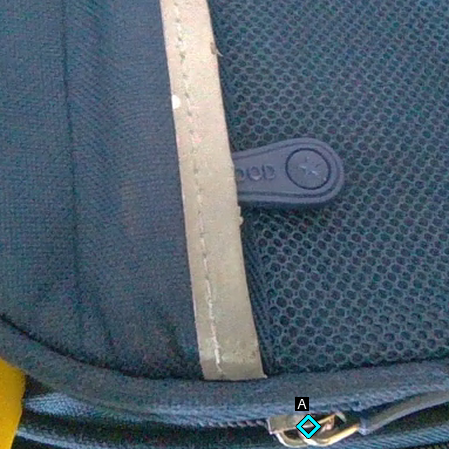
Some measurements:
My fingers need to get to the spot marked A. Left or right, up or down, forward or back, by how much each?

1.2 centimetres to the right / 0.6 centimetres down / 0.8 centimetres back

